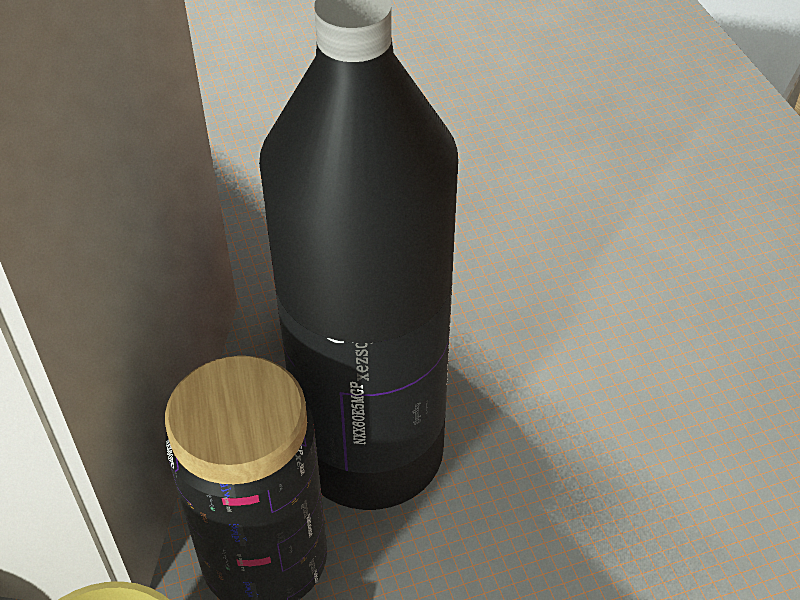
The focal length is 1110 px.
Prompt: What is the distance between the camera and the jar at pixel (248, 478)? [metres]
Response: about 0.495 metres

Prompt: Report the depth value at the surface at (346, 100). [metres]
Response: about 0.442 metres

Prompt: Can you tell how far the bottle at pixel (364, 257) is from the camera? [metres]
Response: about 0.475 metres

